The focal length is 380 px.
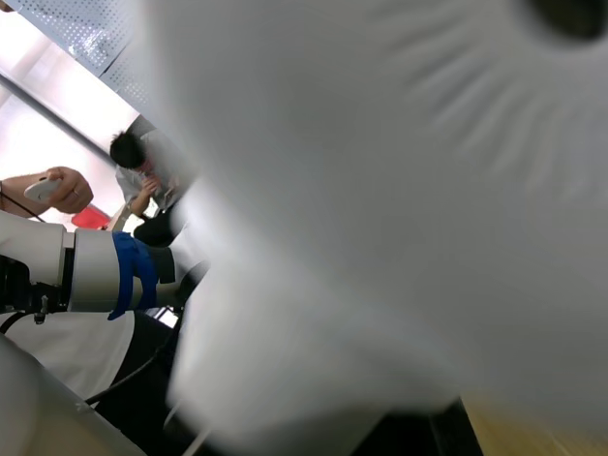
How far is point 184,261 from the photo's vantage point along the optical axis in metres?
0.339

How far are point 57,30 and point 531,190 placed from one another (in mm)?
1451

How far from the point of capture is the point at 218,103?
0.096m

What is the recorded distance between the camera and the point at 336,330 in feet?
0.300

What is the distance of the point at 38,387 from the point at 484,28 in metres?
0.285

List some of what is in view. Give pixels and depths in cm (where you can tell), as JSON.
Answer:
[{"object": "blurred white heater", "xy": [401, 190], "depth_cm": 7.5}, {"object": "person", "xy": [140, 170]}]

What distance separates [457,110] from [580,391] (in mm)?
69

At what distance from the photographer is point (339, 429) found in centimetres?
7.7

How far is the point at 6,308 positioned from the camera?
0.908ft

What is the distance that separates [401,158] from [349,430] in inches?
2.17

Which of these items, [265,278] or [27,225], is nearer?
[265,278]

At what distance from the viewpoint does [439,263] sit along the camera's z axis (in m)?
0.081

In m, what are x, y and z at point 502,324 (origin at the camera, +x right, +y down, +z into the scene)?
(0.046, 0.023, 0.087)

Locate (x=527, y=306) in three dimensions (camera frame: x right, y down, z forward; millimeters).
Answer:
(52, 18, 87)

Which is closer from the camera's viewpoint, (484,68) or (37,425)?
(484,68)

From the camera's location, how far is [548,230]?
0.298ft

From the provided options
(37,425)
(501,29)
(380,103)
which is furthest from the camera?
(37,425)

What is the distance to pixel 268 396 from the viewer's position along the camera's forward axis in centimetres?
8.3
